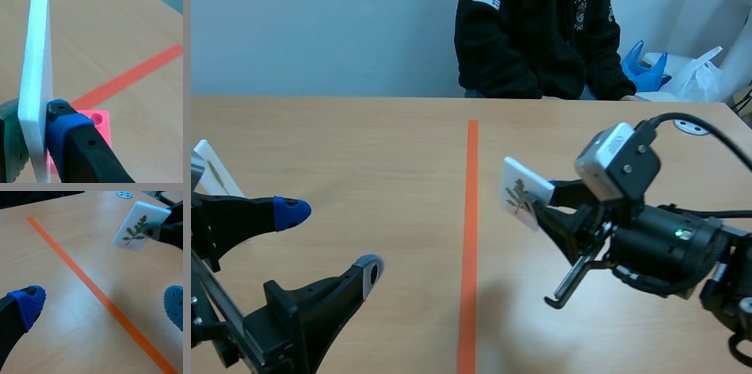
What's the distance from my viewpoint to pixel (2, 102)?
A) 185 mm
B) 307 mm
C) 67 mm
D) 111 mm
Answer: B
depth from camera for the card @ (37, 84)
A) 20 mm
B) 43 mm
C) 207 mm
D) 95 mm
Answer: D
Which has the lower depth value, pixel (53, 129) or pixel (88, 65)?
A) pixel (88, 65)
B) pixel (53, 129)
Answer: B
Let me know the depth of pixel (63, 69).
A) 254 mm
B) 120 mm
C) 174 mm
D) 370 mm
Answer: D
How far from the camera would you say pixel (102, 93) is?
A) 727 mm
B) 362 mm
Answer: B
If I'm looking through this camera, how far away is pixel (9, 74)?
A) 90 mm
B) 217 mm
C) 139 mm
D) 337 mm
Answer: D
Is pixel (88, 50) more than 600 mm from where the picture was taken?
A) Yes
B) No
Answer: B
